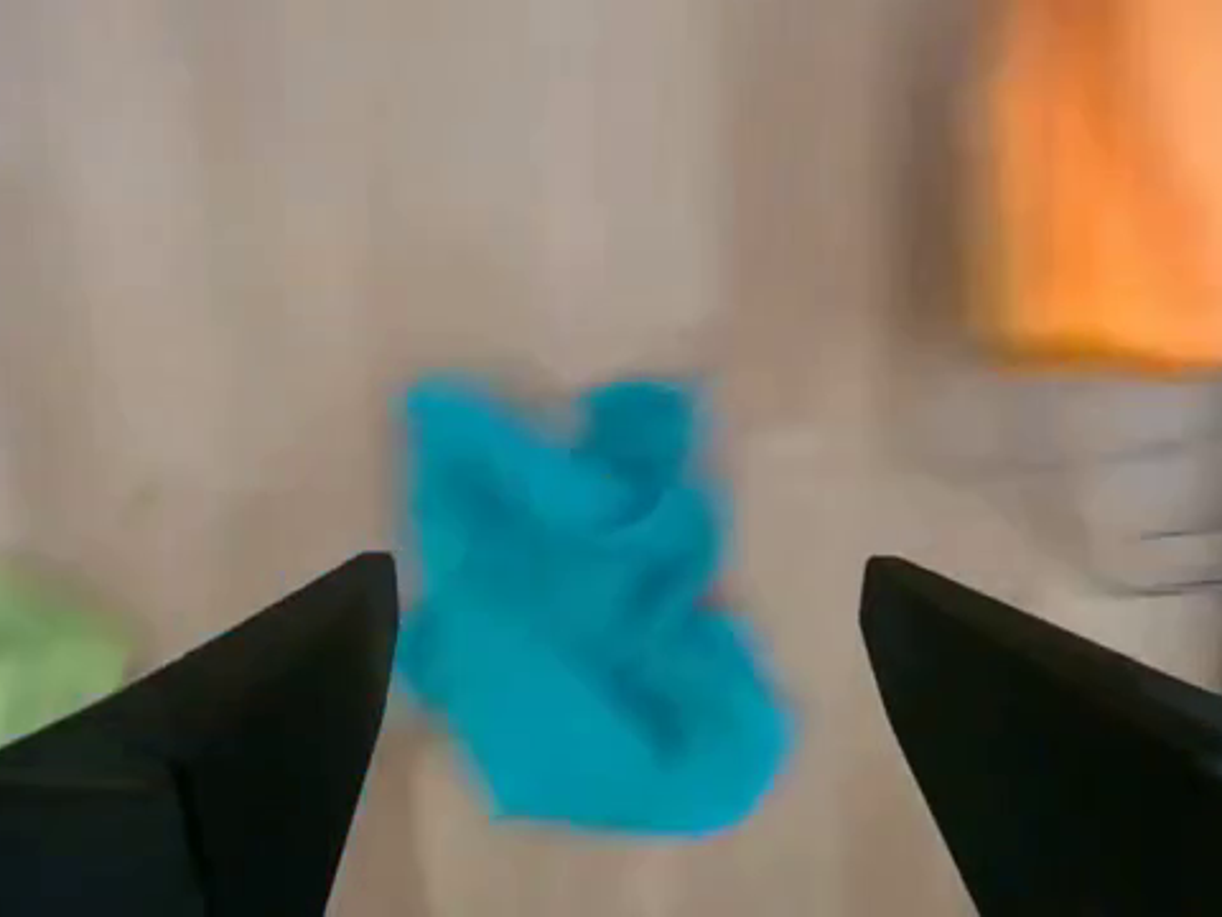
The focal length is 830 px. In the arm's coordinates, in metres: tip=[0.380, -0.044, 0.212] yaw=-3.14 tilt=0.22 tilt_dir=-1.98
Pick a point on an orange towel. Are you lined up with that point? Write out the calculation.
Orange towel: at (1149, 92)
Going straight down, the gripper lands at: (552, 419)
Offset right in the picture ≈ 0.168 m
Offset up in the picture ≈ 0.104 m
Picture right, in the arm's axes = (cos(yaw), sin(yaw)) = (cos(-3.14), sin(-3.14)) = (-1.000, -0.002)
Picture up, in the arm's axes = (-sin(yaw), cos(yaw)) = (0.002, -1.000)
Move = offset right × picture right + offset up × picture up = 0.168 × (-1.000, -0.002) + 0.104 × (0.002, -1.000) = (-0.168, -0.104) m
New position = tip + move = (0.380, -0.044) + (-0.168, -0.104) = (0.212, -0.148) m
Distance to move = √((-0.168)² + (-0.104)²) = 0.198 m
Lined up (within 0.02 m)? 0.198 ≥ 0.02, so no
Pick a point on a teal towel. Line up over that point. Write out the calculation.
Teal towel: at (579, 663)
Going straight down, the gripper lands at: (552, 419)
Offset right in the picture ≈ 0.009 m
Offset up in the picture ≈ -0.089 m
Picture right, in the arm's axes = (cos(yaw), sin(yaw)) = (cos(-3.14), sin(-3.14)) = (-1.000, -0.002)
Picture up, in the arm's axes = (-sin(yaw), cos(yaw)) = (0.002, -1.000)
Move = offset right × picture right + offset up × picture up = 0.009 × (-1.000, -0.002) + (-0.089) × (0.002, -1.000) = (-0.009, 0.089) m
New position = tip + move = (0.380, -0.044) + (-0.009, 0.089) = (0.371, 0.045) m
Distance to move = √((-0.009)² + 0.089²) = 0.089 m
Lined up before the move (within 0.02 m)? 0.089 ≥ 0.02, so no
